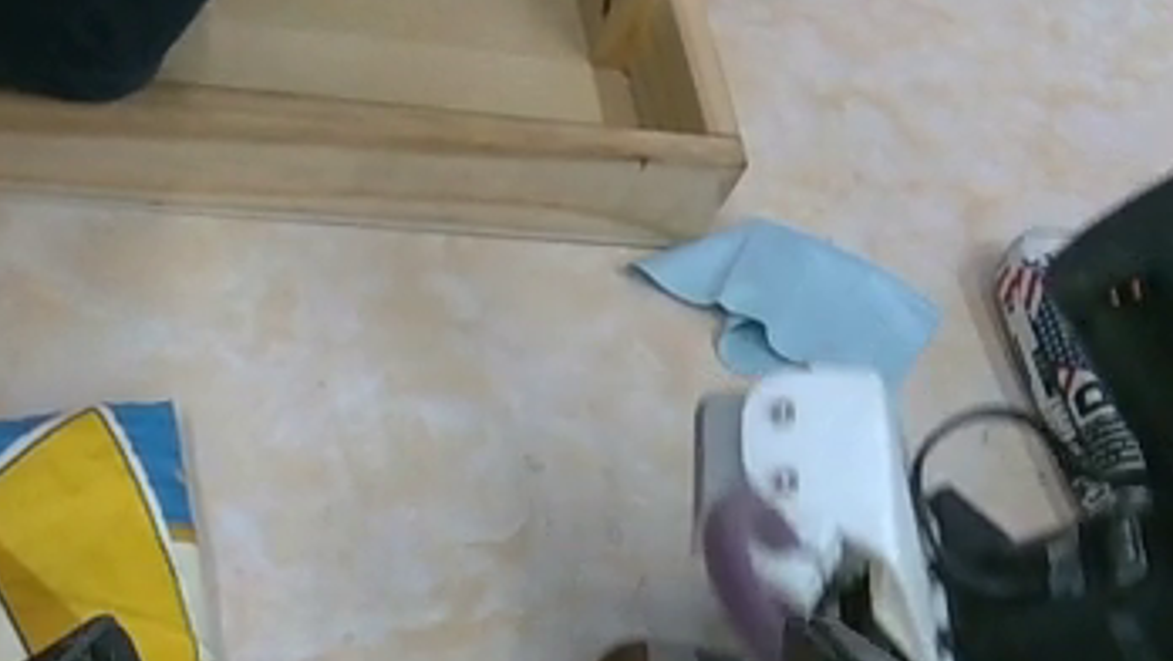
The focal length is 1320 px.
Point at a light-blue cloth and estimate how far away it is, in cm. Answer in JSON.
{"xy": [793, 295], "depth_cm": 54.4}
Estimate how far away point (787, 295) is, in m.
0.543
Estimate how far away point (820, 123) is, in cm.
61.9
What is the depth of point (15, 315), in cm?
45.3
